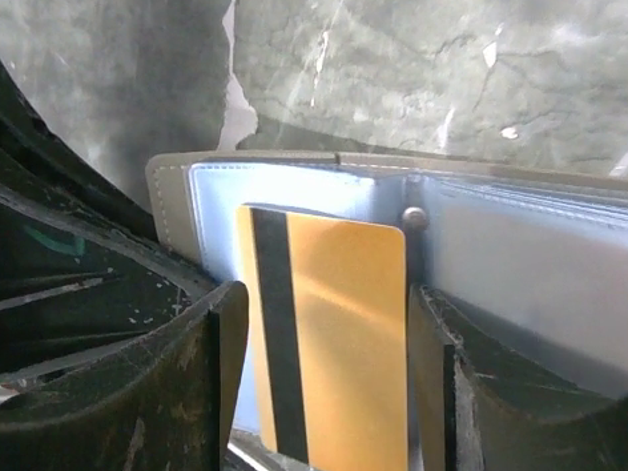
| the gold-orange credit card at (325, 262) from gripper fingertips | 1.1 cm. |
